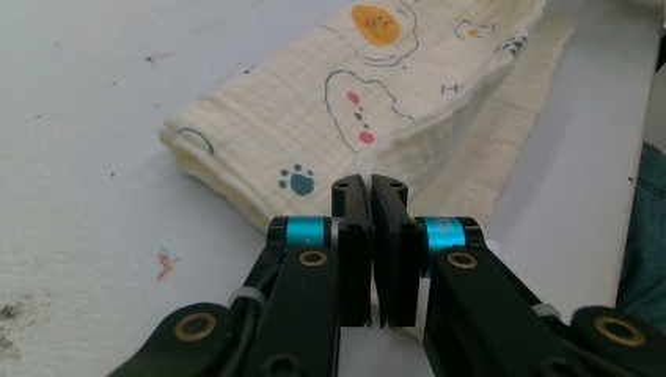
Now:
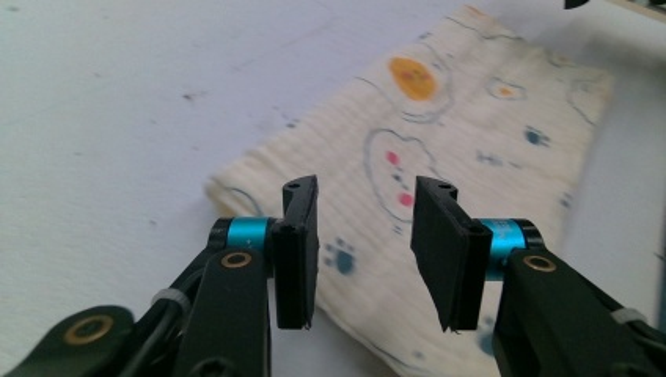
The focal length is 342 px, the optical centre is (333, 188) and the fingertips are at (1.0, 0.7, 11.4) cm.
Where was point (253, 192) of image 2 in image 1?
[203, 129]
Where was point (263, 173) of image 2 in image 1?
[214, 113]
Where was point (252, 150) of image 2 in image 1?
[206, 95]
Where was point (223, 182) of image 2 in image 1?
[176, 125]
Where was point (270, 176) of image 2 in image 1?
[222, 114]
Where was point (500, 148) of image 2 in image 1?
[463, 83]
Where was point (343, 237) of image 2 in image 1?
[301, 163]
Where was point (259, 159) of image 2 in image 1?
[214, 102]
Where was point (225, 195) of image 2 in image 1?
[179, 138]
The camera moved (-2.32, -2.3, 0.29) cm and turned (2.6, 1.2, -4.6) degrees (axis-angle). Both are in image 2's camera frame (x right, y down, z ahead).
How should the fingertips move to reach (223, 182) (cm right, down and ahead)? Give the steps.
In image 1: (176, 125)
Lens distortion: small
Without the rotation = (176, 125) rotated by (-2.6, -1.2, 4.6) degrees = (174, 128)
Shift in y = 128 − 182 = -54 px
Pixels from centre = 128 − 188 = -60 px
Depth = (focal length × move down − pixels from centre × move ahead) / shift = (342 × (-2.3) − (-60) × 0.29) / (-54) = (-786.6 − (-17.4)) / (-54) = -769.2 / (-54) = 14.2 cm
Right of the camera = (x − centre x) × depth / focal length = (223 − 333) × 14.2 / 342 = -4.6 cm
Down from the camera = (y − centre y) × depth / focal length = (182 − 188) × 14.2 / 342 = -0.2 cm
From the fingertips = (right, down, depth) − fingertips = (-4.6, -0.2, 14.2) − (1.0, 0.7, 11.4) = (-5.6, -0.9, 2.8) cm
Is that point where the fingertips would close? no
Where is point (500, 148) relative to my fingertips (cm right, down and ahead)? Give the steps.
In image 1: (463, 83)
Lens distortion: small
Without the rotation = (463, 83) rotated by (-2.6, -1.2, 4.6) degrees = (461, 111)
Shift in x = 461 − 500 = -39 px
Pixels from centre = 461 − 333 = 128 px
Depth = (focal length × move right − pixels from centre × move ahead) / shift = (342 × (-2.32) − 128 × 0.29) / (-39) = (-793.44 − 37.12) / (-39) = -830.56 / (-39) = 21.3 cm
Right of the camera = (x − centre x) × depth / focal length = (500 − 333) × 21.3 / 342 = 10.4 cm
Down from the camera = (y − centre y) × depth / focal length = (148 − 188) × 21.3 / 342 = -2.5 cm
From the fingertips = (right, down, depth) − fingertips = (10.4, -2.5, 21.3) − (1.0, 0.7, 11.4) = (9.4, -3.2, 9.9) cm
Is that point where the fingertips would close? no
